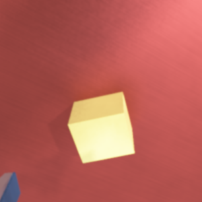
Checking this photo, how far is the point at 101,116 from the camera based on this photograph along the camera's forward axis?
22.9 cm

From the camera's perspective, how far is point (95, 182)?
31.8 cm

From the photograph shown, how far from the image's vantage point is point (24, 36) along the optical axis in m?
0.238

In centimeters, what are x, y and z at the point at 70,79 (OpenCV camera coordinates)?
(-2.8, -2.1, 25.5)

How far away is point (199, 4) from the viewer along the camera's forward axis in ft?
0.712

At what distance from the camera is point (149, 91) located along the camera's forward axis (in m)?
0.257

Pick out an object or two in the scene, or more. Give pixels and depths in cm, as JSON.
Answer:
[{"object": "block", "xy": [101, 127], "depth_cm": 23.1}]

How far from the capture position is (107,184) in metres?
0.319

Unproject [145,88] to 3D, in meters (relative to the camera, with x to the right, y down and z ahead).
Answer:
(0.043, -0.012, 0.256)

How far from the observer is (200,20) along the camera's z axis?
0.732 ft

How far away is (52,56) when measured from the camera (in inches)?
9.66
